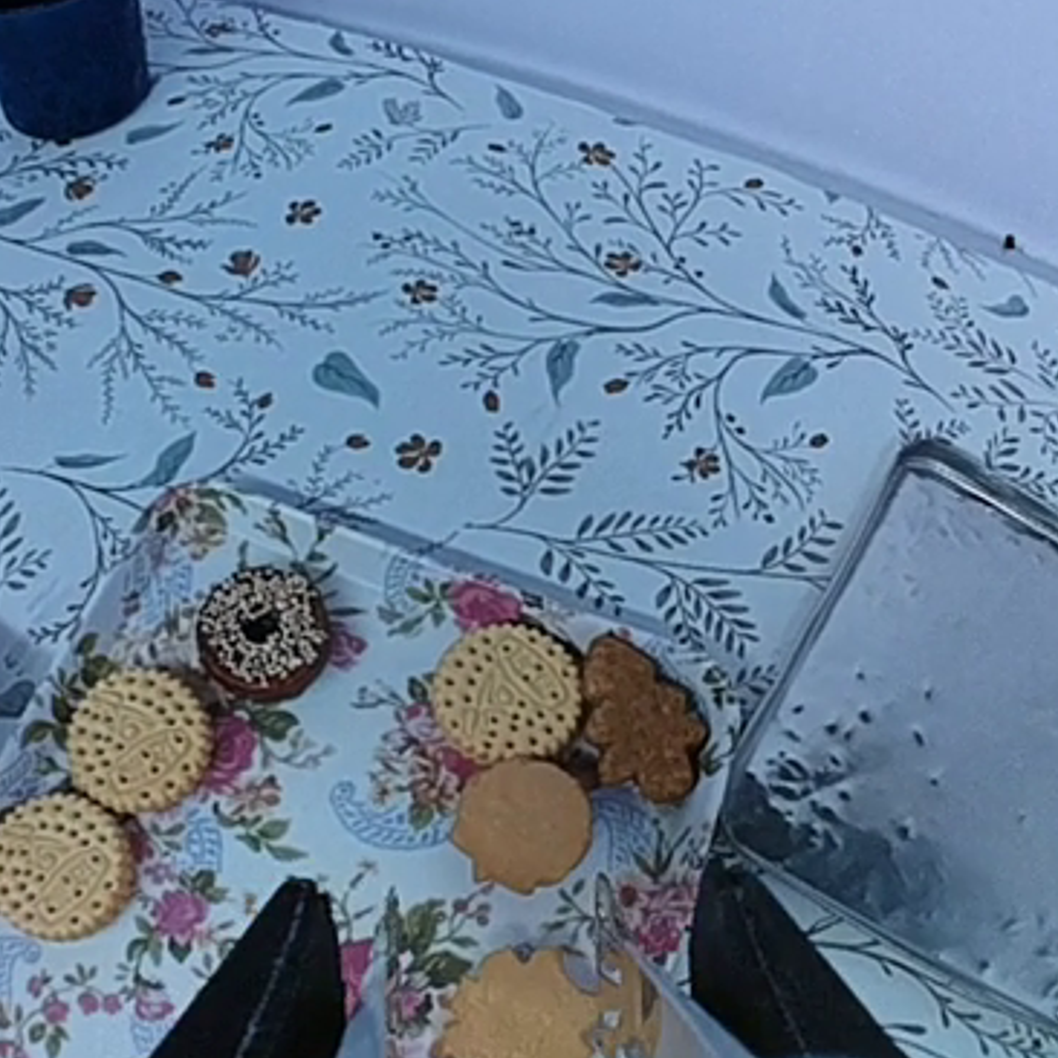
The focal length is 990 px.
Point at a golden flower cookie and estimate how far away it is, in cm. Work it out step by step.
Pixel: (504, 686)
Edge pixels: (433, 704), (576, 683)
Apparent span = sqrt((576 - 433)^2 + (704 - 683)^2) = 145 px
Physical span ≈ 4.5 cm
Depth = focal length * physical span / apparent span = 990 * 4.5 / 145 = 30.7 cm
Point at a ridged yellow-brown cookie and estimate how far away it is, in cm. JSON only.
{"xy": [137, 724], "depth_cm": 28.4}
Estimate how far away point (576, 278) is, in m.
0.423
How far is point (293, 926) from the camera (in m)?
0.080
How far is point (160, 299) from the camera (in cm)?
40.4
